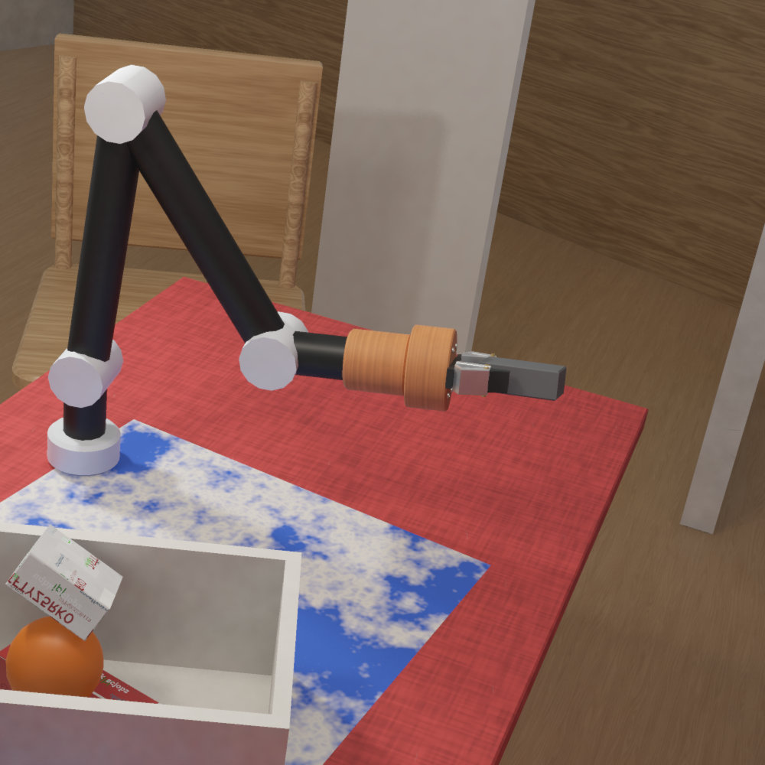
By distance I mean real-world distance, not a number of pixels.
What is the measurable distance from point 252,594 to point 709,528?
1755 mm

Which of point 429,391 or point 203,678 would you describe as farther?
point 429,391

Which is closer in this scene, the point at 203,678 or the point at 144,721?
the point at 144,721

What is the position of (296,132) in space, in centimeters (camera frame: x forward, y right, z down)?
(218.5, -14.0, -40.7)

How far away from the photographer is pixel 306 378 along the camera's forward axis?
157.6cm

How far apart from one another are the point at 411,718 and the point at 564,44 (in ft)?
9.94

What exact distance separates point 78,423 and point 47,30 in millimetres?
4119

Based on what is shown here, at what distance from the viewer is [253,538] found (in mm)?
1277

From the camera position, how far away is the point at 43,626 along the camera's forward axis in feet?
3.15

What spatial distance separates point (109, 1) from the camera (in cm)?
498.9

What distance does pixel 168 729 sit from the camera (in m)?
0.88

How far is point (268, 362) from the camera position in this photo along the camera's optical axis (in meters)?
1.24

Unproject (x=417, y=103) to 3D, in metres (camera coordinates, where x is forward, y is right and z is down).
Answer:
(2.722, 0.071, -0.567)

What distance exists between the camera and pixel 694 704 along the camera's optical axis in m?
2.19

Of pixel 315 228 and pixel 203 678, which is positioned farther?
pixel 315 228

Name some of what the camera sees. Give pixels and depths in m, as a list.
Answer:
- block [531,378]: 1.212 m

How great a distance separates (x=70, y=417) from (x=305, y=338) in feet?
0.84

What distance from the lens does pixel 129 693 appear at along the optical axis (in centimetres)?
100.7
